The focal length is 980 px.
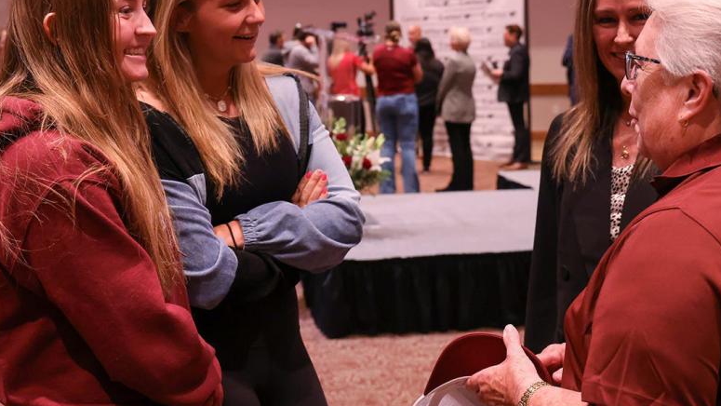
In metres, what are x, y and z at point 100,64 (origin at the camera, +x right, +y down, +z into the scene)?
(-0.38, -0.20, 1.46)

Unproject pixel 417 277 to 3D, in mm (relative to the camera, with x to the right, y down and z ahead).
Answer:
(279, 368, 4817)

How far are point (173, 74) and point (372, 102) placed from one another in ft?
30.5

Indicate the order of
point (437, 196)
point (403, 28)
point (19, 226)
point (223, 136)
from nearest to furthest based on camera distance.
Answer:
point (19, 226) < point (223, 136) < point (437, 196) < point (403, 28)

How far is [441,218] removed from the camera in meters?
5.74

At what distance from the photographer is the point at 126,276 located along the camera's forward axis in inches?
52.1

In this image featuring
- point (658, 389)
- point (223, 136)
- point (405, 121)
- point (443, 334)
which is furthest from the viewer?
point (405, 121)

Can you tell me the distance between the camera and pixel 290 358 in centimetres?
182

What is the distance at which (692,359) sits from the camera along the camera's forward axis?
1.09 m

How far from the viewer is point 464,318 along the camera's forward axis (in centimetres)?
491

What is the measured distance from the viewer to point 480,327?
4942 mm

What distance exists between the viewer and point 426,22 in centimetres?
1142

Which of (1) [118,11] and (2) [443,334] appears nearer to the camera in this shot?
(1) [118,11]

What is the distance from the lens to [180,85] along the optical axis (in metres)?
1.84

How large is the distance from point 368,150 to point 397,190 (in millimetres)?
3911

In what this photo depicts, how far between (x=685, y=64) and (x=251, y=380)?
0.95 m

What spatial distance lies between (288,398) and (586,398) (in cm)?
75

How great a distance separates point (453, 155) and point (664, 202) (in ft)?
25.3

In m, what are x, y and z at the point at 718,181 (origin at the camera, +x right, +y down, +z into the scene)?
(0.44, -0.03, 1.18)

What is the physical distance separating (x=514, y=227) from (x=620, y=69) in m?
3.36

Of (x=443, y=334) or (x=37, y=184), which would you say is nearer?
(x=37, y=184)

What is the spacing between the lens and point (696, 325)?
108 cm

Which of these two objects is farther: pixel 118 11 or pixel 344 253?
pixel 344 253
